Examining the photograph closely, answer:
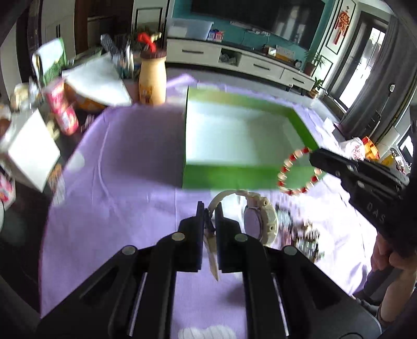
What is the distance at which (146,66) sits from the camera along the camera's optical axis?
28.8cm

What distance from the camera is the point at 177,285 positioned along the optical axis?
0.161 metres

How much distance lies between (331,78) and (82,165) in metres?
3.269

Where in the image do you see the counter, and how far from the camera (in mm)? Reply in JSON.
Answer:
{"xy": [117, 183], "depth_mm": 229}

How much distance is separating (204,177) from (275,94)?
1913 mm

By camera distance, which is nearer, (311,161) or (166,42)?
(311,161)

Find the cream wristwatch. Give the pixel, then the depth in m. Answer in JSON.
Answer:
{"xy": [261, 222], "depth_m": 0.116}

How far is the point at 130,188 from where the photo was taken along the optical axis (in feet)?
0.749

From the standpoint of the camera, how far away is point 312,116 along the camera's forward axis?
545 millimetres

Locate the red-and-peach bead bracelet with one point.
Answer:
[297, 172]

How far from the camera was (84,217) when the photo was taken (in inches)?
7.09

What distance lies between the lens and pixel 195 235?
3.09 inches

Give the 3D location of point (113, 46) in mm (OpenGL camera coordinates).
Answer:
(-294, 367, -326)

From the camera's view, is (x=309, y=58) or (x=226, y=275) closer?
(x=226, y=275)

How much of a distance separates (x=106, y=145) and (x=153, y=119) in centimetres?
11.9

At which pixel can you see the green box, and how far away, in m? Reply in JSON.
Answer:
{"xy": [234, 135], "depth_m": 0.351}

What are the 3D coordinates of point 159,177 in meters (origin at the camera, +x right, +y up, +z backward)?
(-0.079, -0.020, -0.252)

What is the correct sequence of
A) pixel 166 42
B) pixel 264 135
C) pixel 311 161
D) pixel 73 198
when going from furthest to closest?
pixel 166 42 → pixel 264 135 → pixel 73 198 → pixel 311 161

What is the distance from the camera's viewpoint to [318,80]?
1864mm

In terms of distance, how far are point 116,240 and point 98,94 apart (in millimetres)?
280

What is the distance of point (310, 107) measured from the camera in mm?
1797
